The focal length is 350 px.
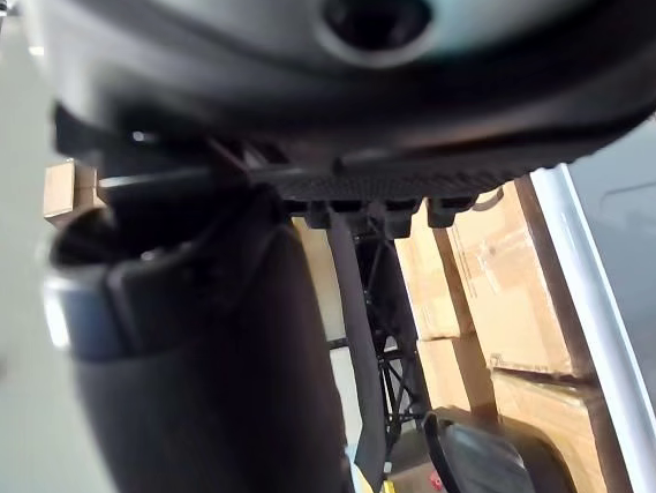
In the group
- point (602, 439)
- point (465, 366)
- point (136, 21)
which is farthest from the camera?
point (465, 366)

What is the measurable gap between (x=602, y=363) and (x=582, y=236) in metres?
0.101

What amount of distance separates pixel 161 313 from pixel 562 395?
1.188 ft

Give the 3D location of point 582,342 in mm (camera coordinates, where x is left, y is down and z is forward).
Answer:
(-224, 84, 293)

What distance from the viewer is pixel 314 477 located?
0.225 ft

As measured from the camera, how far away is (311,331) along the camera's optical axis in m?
0.071

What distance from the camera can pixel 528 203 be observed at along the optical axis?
0.311 metres

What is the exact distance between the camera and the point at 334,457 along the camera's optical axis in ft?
0.244

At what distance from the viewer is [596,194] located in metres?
0.284

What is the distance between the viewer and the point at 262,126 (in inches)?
2.18

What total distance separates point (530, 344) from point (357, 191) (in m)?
0.331

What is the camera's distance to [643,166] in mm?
320

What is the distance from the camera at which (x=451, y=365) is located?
1.568ft

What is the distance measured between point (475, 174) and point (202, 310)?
5.5cm

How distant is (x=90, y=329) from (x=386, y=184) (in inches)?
2.13

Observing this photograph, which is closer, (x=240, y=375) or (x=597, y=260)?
(x=240, y=375)

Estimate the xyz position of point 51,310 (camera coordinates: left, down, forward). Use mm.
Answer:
(36, 8, 47)

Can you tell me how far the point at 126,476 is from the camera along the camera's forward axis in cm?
5.2

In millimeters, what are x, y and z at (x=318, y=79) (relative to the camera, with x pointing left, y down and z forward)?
(1, -24, 50)

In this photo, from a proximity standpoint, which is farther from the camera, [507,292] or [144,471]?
[507,292]

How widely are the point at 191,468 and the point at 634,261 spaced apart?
1.219 ft

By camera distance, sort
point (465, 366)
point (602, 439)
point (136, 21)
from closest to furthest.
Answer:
point (136, 21) < point (602, 439) < point (465, 366)

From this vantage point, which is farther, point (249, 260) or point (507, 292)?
point (507, 292)
